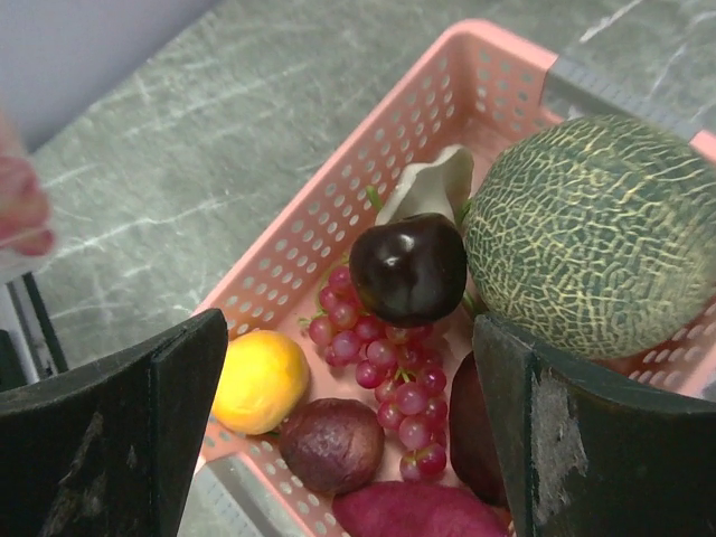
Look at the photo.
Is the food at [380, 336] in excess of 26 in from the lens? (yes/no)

no

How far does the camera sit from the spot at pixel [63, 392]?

roughly 3.1 in

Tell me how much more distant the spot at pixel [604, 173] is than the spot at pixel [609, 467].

roughly 4.2 in

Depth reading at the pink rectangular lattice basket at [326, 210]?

roughly 10.8 in

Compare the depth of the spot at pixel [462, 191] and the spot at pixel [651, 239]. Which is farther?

the spot at pixel [462, 191]

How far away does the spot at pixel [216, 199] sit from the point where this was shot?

roughly 14.6 in

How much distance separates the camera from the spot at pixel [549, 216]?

roughly 7.1 in

